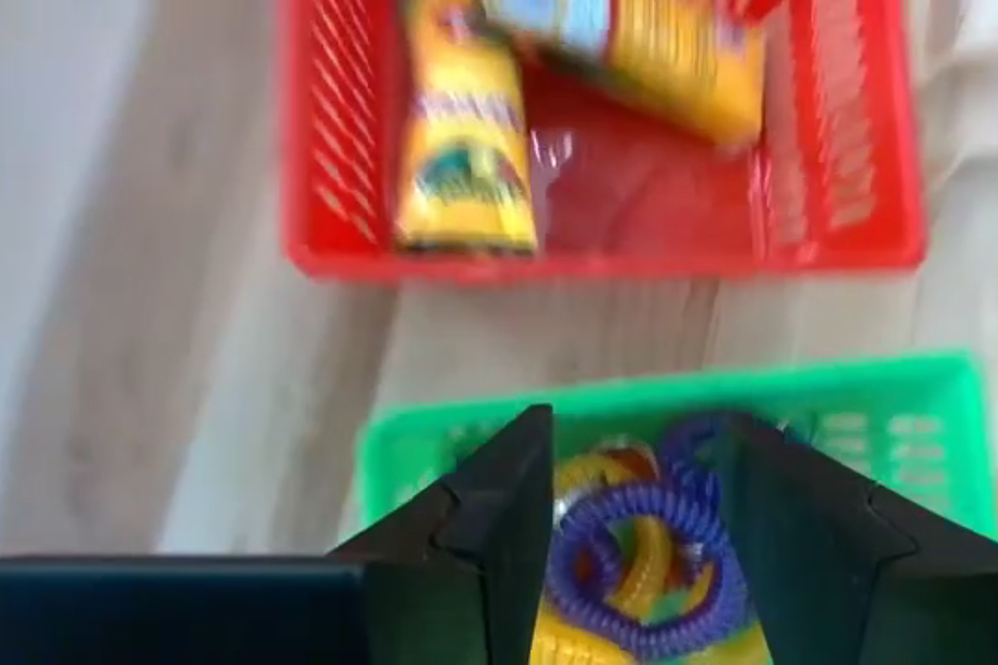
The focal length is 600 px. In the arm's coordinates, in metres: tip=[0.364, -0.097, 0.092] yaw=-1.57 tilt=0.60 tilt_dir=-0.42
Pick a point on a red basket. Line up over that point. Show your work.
Red basket: at (838, 204)
Spot straight below the gripper: (578, 444)
Offset right in the image ≈ 0.077 m
Offset up in the image ≈ 0.069 m
Image right, in the arm's axes = (cos(yaw), sin(yaw)) = (cos(-1.57), sin(-1.57)) = (0.001, -1.000)
Image up, in the arm's axes = (-sin(yaw), cos(yaw)) = (1.000, 0.001)
Move = offset right * image right + offset up * image up = 0.077 * (0.001, -1.000) + 0.069 * (1.000, 0.001) = (0.069, -0.077) m
Goal = tip + move = (0.364, -0.097) + (0.069, -0.077) = (0.433, -0.174) m
Distance to move = sqrt(0.069^2 + (-0.077)^2) = 0.103 m
Already lined up (within 0.02 m)? 0.103 >= 0.02, so no
